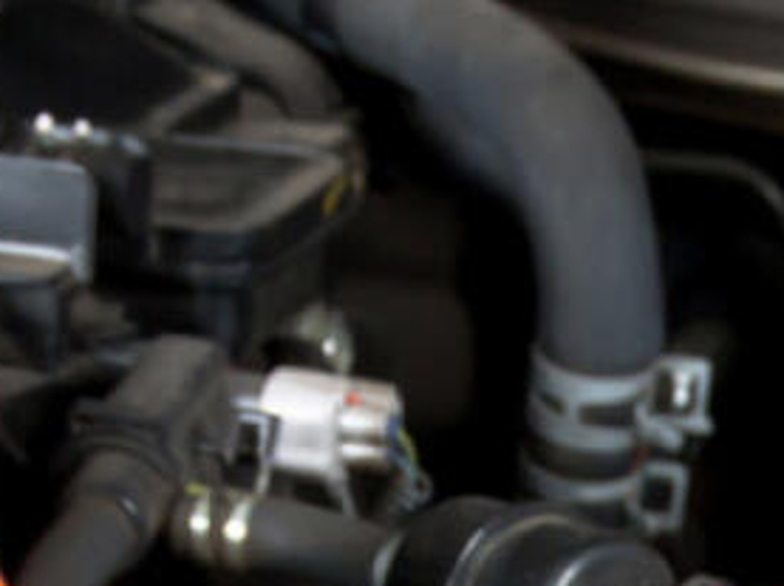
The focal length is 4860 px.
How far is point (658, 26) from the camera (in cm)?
132.2
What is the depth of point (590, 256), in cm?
120.7
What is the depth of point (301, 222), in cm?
113.7
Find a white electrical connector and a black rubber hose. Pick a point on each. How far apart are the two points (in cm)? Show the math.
White electrical connector: pixel (324, 423), depth ≈ 107.6 cm
Black rubber hose: pixel (451, 94), depth ≈ 123.2 cm
Gap in the image plane ≈ 10.2 cm
Depth gap = 123.2 - 107.6 = 15.6 cm
Total distance = √(gap in the image plane² + depth gap²) = √(10.2² + 15.6²) = 18.6 cm
